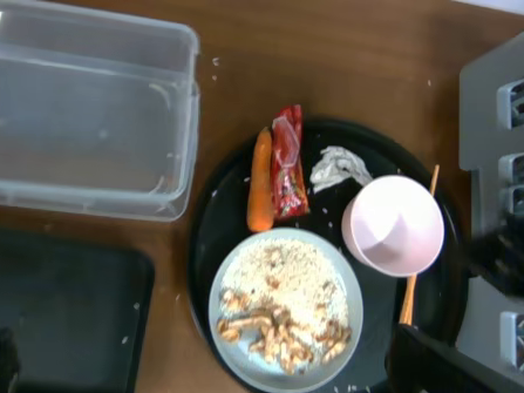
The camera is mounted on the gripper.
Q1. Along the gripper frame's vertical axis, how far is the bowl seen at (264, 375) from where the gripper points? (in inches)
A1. 11.2 in down.

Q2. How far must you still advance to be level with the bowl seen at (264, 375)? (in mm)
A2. Roughly 235 mm.

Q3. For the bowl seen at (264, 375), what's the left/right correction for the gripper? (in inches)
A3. 2.6 in to the right.

